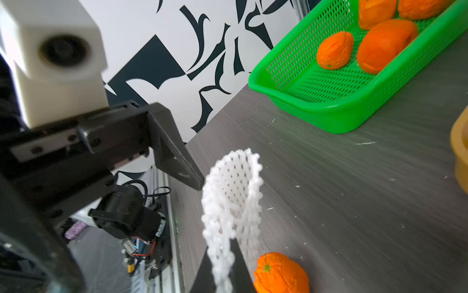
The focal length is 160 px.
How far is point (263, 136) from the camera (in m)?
0.393
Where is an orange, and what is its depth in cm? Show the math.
Position in the image: (334, 52)
Opposite edges: (319, 47), (350, 53)
Apparent size = √((350 − 319)² + (53 − 47)²) = 32 px
Physical size ≈ 6.1 cm
Distance = focal length × physical size ÷ apparent size = 160 × 6.1 ÷ 32 = 30.5 cm
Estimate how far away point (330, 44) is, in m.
0.331
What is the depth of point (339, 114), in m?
0.230
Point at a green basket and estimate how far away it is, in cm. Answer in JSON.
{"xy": [338, 87], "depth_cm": 33.1}
